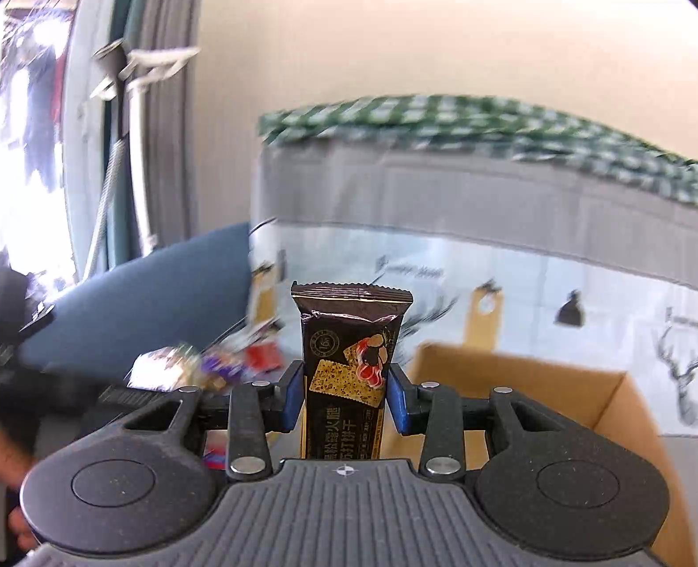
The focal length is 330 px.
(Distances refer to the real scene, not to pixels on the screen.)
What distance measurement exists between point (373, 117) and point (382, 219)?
0.657 ft

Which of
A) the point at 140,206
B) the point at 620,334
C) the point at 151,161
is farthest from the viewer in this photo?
the point at 151,161

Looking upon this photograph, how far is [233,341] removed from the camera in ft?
1.811

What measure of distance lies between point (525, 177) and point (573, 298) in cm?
23.9

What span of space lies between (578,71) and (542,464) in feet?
2.984

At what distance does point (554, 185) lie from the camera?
0.509 meters

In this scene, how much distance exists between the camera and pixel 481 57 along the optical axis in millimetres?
616

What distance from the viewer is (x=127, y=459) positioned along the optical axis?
0.160 ft

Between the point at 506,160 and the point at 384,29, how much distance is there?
49.2cm

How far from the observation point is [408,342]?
57.7 cm

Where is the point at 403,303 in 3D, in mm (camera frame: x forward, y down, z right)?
(124, 8, 21)

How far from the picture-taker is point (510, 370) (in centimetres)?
33.8

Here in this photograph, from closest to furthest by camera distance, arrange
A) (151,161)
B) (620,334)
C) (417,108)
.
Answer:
(620,334) → (417,108) → (151,161)

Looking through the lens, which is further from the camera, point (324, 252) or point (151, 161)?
point (151, 161)

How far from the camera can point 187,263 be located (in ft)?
1.612

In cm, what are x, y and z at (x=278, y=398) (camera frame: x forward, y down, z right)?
(9.6, 3.5, -2.2)

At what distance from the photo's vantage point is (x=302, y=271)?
0.671 m

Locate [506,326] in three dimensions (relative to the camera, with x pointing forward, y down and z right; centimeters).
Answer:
(54.0, 7.5, 28.1)

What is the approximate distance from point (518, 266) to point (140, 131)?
0.900 meters

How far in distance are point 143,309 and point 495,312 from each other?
0.564 metres

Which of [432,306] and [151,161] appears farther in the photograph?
[151,161]

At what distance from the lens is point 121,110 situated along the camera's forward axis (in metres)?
0.577

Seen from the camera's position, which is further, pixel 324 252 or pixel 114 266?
pixel 114 266
